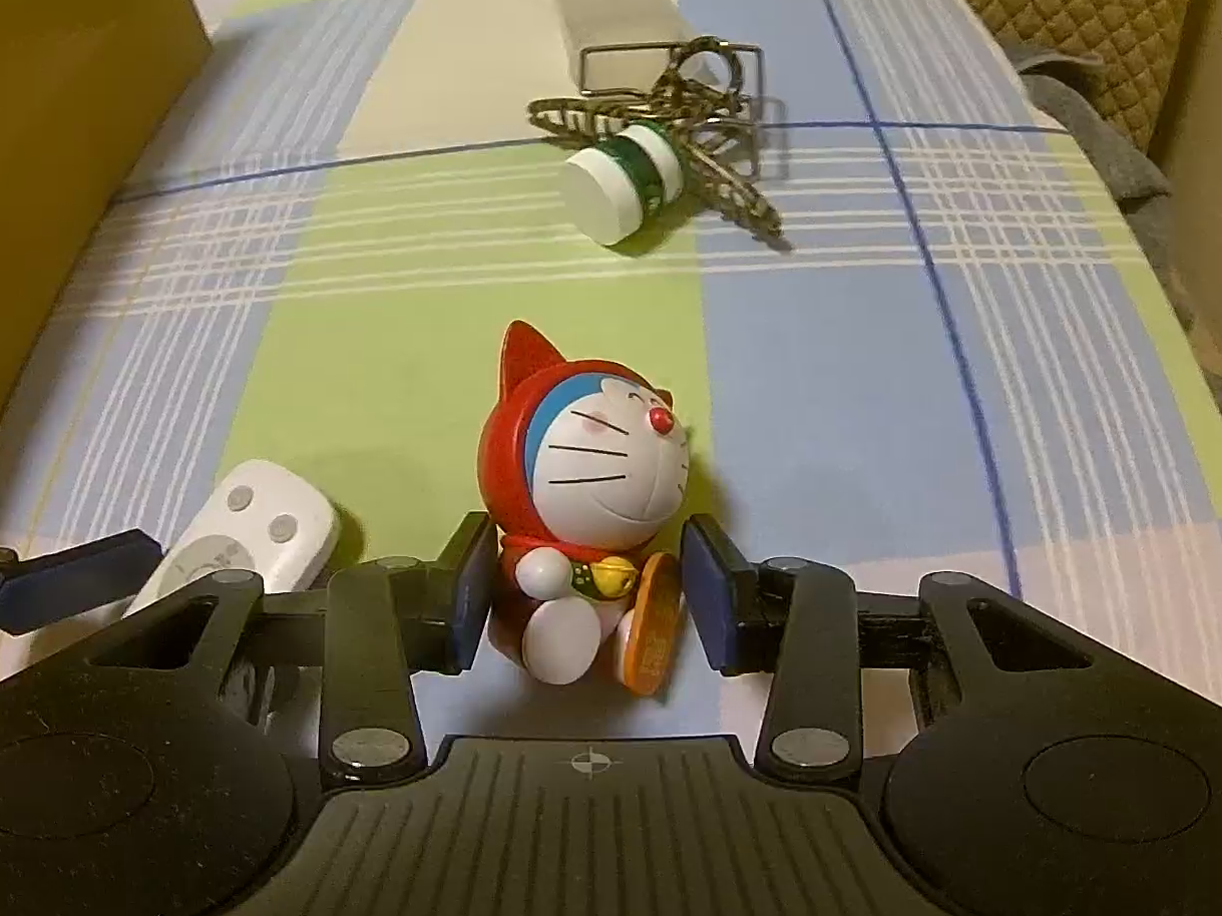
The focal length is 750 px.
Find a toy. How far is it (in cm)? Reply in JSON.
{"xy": [582, 447], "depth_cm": 12.8}
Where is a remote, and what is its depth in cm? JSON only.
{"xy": [266, 524], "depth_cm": 18.0}
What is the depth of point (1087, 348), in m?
0.198
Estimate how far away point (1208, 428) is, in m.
0.173
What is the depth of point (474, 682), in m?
0.165
